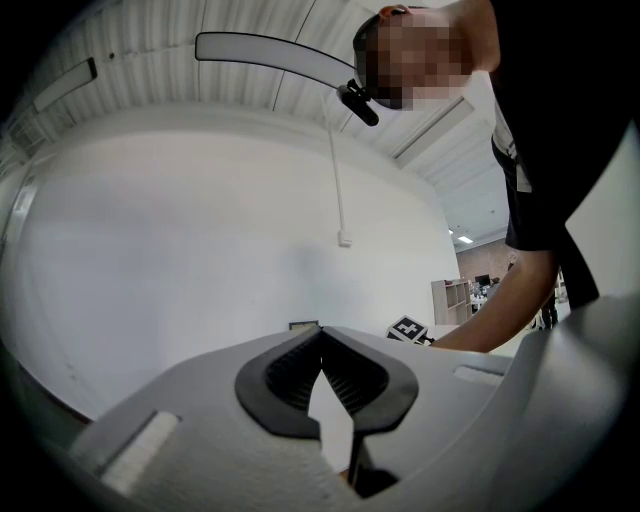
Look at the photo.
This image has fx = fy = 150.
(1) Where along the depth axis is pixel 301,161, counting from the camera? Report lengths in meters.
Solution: 1.117 m.
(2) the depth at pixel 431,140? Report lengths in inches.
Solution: 55.2 in.
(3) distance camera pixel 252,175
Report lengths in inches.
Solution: 35.6 in.
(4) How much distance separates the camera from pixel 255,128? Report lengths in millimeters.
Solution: 1041 mm.
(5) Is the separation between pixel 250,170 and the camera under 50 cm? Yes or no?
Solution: No.
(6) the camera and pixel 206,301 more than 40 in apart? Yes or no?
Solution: No.
